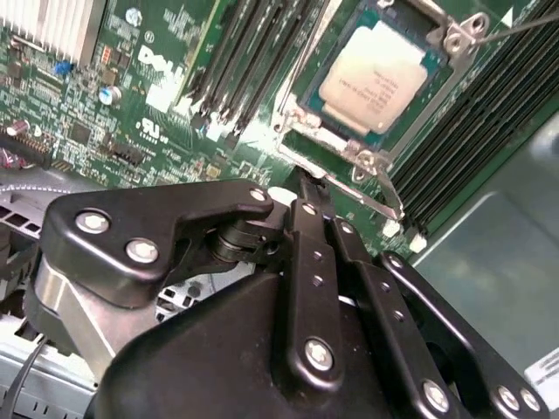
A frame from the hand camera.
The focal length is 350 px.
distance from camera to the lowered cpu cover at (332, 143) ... 8 in
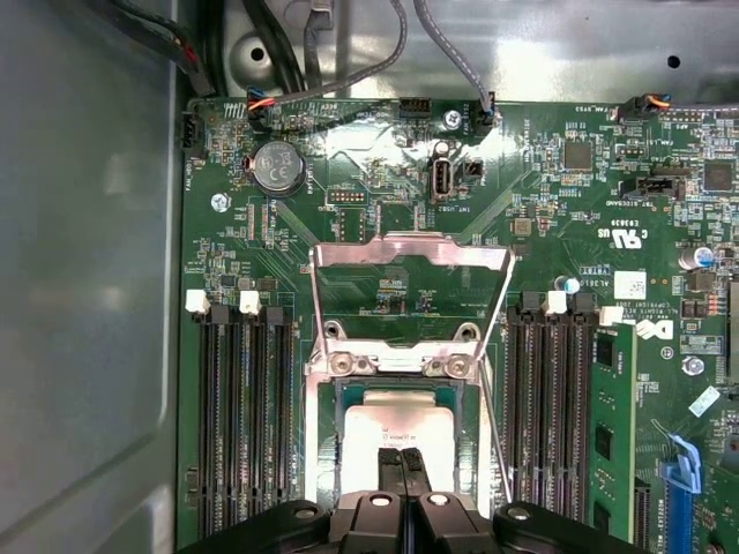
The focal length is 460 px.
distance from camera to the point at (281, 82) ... 8 in
